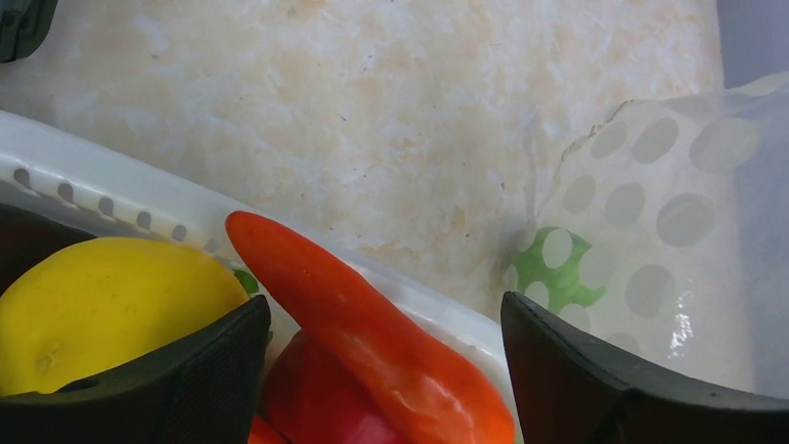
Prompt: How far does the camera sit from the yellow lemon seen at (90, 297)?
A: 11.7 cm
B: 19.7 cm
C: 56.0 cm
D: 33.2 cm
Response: A

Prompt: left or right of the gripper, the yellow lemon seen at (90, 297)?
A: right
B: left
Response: B

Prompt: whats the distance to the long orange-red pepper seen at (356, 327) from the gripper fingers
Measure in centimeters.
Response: 1.5 cm

